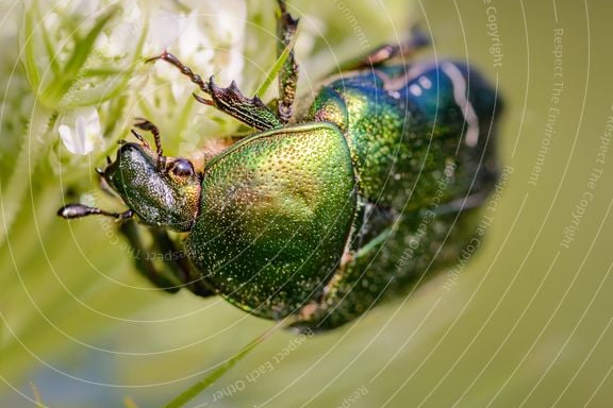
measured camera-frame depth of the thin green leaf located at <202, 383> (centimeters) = 5
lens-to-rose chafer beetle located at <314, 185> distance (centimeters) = 4
